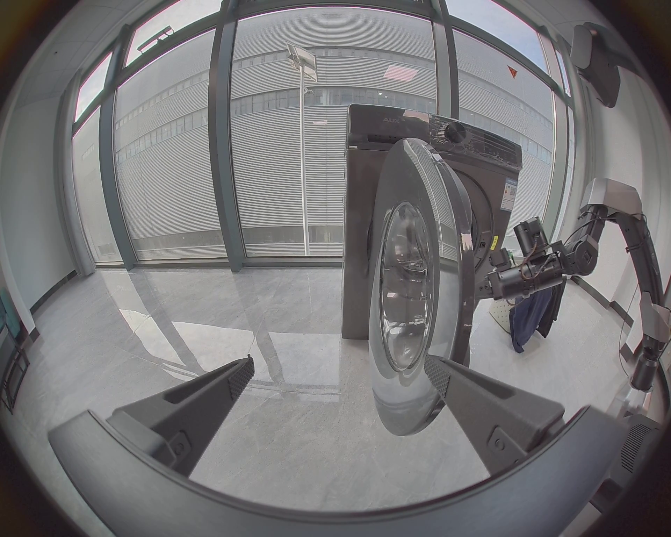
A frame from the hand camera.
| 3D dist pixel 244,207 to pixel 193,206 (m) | 0.445 |
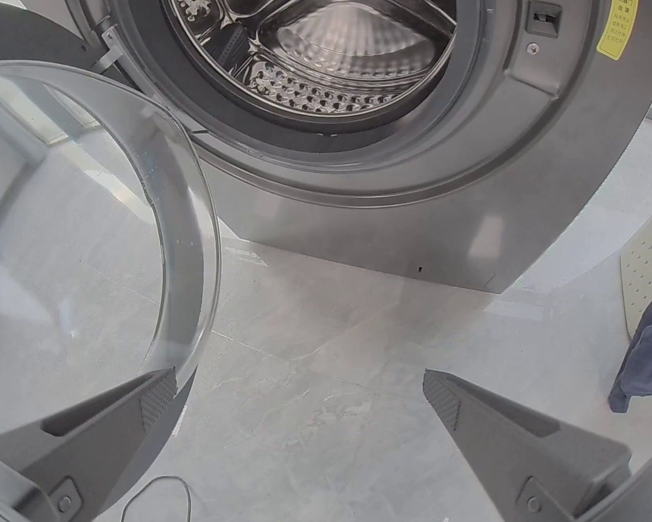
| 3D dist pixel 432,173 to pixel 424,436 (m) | 0.430 |
